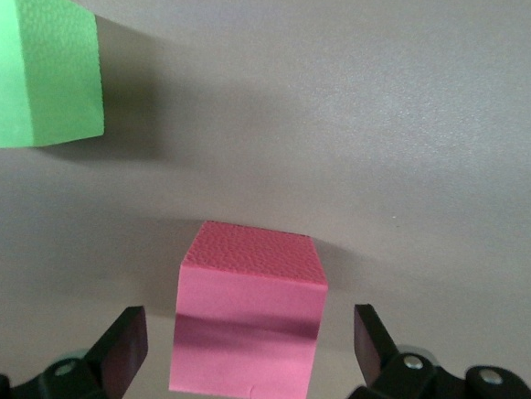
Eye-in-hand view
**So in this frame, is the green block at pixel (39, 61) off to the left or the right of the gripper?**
left

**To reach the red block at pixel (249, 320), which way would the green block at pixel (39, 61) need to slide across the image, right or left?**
right

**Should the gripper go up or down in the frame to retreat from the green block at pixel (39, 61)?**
down

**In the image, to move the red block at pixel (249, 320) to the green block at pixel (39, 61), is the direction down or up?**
up

